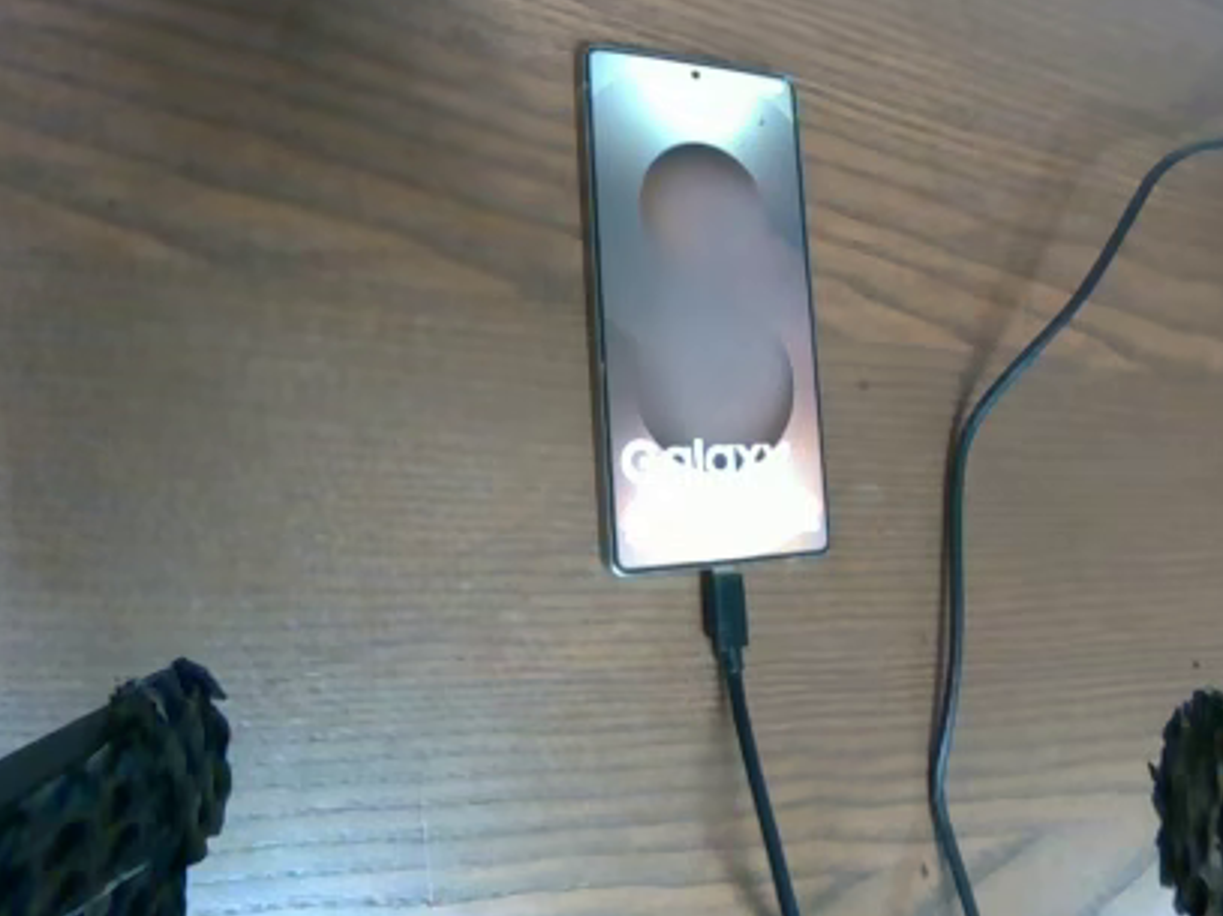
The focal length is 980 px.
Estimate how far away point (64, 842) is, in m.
0.07
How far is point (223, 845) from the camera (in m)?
0.23
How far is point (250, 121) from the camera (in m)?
0.26
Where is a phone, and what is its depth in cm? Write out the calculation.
Pixel: (695, 181)
Opposite edges: (691, 59), (716, 563)
Apparent size = sqrt((716 - 691)^2 + (563 - 59)^2) = 505 px
True size: about 16.2 cm
Depth = focal length * true size / apparent size = 980 * 16.2 / 505 = 31.4 cm
